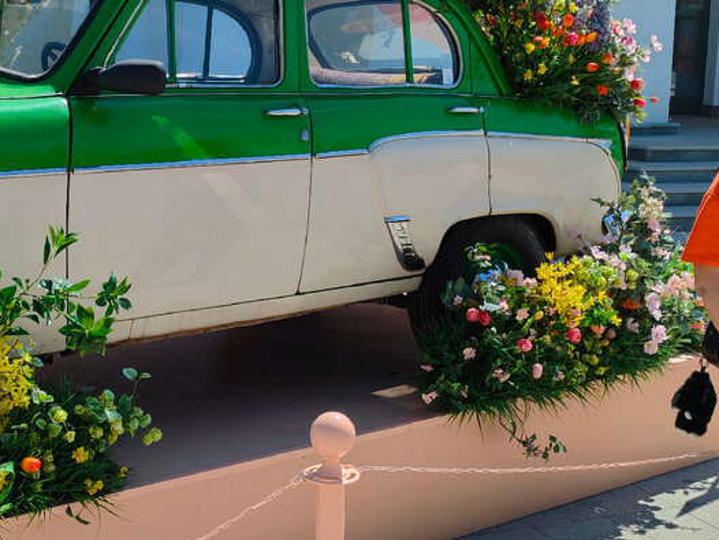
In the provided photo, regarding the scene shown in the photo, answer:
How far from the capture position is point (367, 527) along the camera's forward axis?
4160 mm

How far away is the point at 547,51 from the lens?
16.8ft

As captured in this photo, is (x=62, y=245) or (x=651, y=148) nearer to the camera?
(x=62, y=245)

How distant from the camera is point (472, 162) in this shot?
483 centimetres

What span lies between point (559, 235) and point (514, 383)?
3.37 feet

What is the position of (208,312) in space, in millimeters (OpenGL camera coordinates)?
(-560, -156, -4100)

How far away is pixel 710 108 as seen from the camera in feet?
50.8

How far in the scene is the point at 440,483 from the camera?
4.39 m

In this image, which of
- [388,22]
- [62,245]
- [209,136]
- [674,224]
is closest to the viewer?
[62,245]

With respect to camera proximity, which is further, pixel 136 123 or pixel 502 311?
pixel 502 311

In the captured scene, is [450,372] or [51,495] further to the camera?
[450,372]

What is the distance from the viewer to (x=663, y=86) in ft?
38.7

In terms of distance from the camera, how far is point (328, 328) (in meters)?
5.92

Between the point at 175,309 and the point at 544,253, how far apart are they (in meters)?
1.95

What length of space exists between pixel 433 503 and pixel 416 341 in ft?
3.94

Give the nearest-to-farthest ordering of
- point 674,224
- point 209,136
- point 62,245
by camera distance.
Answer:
point 62,245
point 209,136
point 674,224

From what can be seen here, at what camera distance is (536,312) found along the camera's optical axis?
183 inches

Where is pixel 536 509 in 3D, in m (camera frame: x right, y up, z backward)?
(0.72, -0.98, -4.78)

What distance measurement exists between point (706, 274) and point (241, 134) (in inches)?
67.5

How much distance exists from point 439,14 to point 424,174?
2.51 ft

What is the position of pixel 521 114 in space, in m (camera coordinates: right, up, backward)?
(0.72, 0.70, -5.06)

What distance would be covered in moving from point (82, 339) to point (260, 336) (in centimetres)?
235

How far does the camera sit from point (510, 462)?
183 inches
